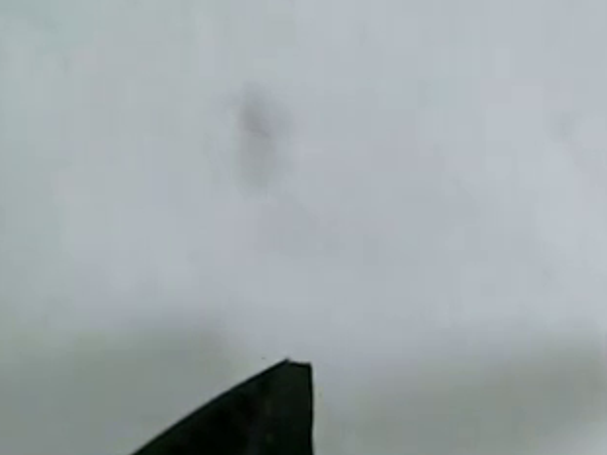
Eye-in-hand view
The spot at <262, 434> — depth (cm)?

11.5 cm

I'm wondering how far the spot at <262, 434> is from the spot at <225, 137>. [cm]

6.4 cm

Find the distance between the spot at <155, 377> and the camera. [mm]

156 mm

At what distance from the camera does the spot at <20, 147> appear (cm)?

16.2 cm

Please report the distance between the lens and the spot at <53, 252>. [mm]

159 mm

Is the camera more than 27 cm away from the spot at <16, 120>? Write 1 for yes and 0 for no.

0

